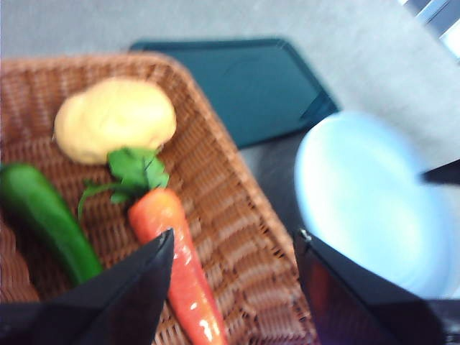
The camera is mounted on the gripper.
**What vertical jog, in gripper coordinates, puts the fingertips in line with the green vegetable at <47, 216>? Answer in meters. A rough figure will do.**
0.03 m down

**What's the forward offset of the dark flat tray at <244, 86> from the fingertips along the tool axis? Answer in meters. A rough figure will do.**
~0.33 m

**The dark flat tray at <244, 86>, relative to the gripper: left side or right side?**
Right

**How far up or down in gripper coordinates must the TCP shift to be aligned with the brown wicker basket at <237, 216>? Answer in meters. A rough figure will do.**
0.06 m down

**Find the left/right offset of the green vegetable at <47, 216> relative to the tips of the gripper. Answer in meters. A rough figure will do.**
0.12 m left

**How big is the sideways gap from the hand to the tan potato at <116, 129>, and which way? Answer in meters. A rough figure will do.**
0.09 m left

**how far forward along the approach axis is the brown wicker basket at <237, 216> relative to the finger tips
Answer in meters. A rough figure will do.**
~0.12 m

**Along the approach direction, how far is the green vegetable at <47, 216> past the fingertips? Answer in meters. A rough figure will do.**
~0.08 m

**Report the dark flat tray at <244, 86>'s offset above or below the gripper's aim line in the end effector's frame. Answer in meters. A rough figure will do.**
0.03 m up

